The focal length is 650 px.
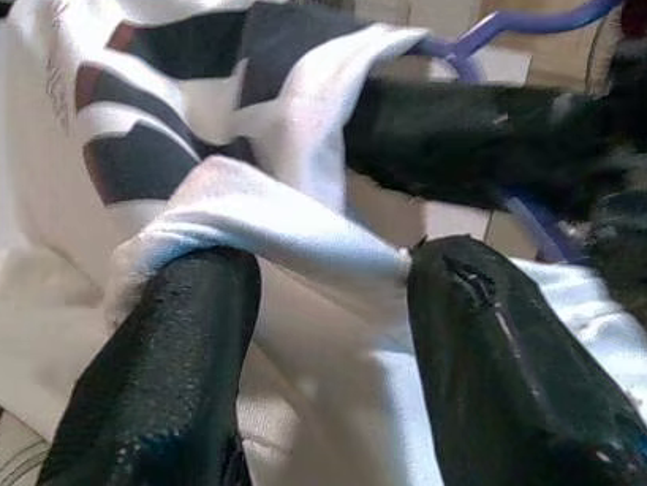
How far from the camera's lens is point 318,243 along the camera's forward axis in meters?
0.09

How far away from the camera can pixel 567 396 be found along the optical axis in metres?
0.07

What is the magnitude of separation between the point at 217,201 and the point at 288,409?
0.04 metres

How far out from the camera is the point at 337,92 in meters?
0.17

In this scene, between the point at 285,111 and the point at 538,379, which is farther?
the point at 285,111

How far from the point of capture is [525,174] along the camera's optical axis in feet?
0.57

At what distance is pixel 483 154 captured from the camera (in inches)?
6.86

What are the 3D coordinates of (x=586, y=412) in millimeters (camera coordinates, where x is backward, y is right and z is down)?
(-64, 25, 16)

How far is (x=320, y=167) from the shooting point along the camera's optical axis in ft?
0.51

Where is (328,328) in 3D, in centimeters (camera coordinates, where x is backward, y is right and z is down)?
(-11.1, 0.1, 1.5)

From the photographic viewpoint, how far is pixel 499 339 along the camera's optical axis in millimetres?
72

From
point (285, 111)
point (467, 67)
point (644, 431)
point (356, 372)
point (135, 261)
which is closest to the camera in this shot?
point (644, 431)

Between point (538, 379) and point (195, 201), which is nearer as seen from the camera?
point (538, 379)

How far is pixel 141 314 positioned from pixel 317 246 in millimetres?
28

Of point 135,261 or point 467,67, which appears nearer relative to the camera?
point 135,261

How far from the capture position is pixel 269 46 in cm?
18.3

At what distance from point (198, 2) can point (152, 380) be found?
174 mm

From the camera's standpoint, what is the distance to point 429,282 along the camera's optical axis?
8.7cm

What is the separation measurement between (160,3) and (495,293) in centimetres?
17.4

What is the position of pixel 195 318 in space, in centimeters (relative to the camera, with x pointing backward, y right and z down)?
(-7.0, -1.4, 0.8)

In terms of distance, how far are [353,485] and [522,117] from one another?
108 mm

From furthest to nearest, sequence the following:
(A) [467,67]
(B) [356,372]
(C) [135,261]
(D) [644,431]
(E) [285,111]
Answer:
(A) [467,67]
(E) [285,111]
(B) [356,372]
(C) [135,261]
(D) [644,431]

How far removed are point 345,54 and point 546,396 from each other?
5.10 inches
